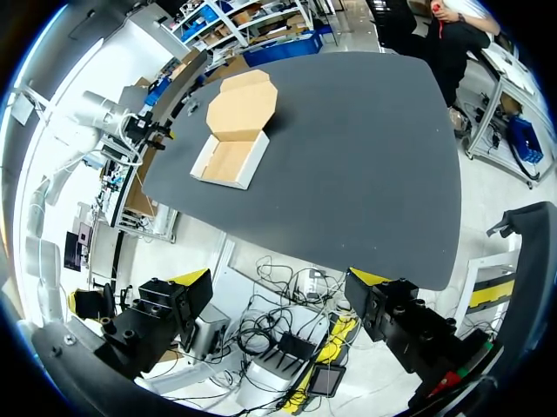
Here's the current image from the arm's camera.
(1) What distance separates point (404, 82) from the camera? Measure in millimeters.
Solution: approximately 319 millimeters
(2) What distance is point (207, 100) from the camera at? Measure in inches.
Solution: approximately 28.0 inches
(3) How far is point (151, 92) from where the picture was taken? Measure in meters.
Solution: approximately 1.558 meters
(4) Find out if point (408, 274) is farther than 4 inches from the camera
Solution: yes
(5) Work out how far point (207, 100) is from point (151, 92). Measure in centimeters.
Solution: approximately 183.9 centimeters
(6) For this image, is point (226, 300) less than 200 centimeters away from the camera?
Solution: yes
